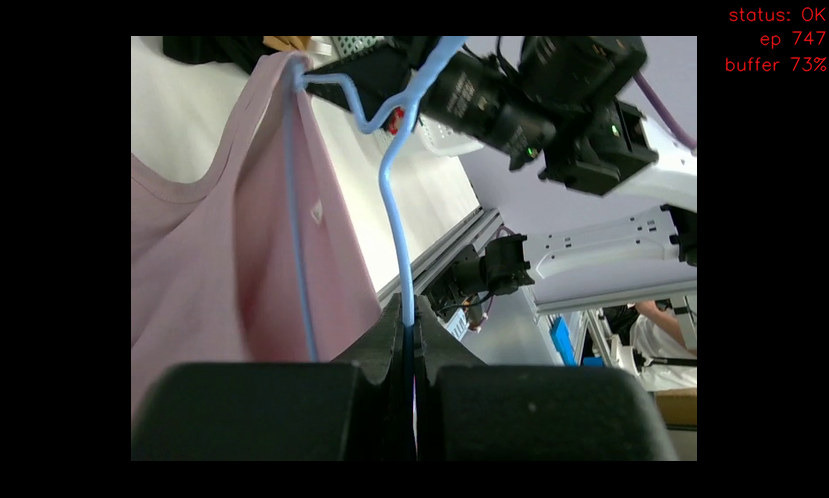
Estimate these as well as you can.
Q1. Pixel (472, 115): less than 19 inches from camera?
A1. Yes.

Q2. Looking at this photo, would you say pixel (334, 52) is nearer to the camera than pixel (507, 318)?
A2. Yes.

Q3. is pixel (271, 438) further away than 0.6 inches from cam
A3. Yes.

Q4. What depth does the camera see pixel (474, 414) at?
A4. 1.2 inches.

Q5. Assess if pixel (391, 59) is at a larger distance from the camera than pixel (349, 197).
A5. No.

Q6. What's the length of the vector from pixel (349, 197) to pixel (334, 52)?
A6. 9.6 inches.

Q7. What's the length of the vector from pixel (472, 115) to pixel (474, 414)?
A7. 10.9 inches.

